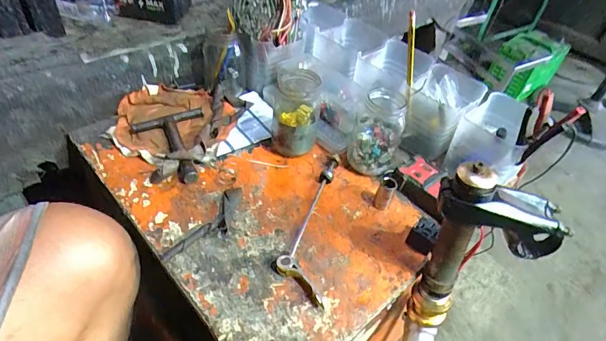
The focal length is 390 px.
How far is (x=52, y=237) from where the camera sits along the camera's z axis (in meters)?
0.346

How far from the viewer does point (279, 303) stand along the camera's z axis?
38.2 centimetres

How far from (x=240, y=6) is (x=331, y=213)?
34.9 centimetres

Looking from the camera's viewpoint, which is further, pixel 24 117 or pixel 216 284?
pixel 24 117

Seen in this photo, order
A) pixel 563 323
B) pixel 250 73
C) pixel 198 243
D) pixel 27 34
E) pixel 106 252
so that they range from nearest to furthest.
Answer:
pixel 106 252, pixel 198 243, pixel 27 34, pixel 250 73, pixel 563 323

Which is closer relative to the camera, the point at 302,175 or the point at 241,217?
the point at 241,217

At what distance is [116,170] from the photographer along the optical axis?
0.492 m

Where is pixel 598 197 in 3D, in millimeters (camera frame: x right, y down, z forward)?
(982, 89, 1301)

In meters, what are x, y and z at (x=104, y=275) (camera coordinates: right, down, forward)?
(-0.187, 0.099, 0.368)

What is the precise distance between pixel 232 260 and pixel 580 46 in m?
2.295

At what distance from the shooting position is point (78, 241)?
0.355 meters

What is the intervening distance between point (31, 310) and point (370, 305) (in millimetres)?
301

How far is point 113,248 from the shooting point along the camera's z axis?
37.5 cm

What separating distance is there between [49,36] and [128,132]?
149 mm

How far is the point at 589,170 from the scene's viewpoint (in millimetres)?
1394

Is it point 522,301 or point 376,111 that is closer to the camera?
point 376,111

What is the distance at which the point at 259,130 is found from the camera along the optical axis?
22.57 inches

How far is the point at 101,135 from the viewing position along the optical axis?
1.729ft

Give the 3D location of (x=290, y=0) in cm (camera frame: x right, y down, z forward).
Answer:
(-2.0, -27.5, 63.5)

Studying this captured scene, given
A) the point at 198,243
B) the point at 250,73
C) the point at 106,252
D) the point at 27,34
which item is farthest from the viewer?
the point at 250,73

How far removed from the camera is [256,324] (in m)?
0.365

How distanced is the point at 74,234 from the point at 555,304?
3.506 ft

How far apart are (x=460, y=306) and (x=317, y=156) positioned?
636mm
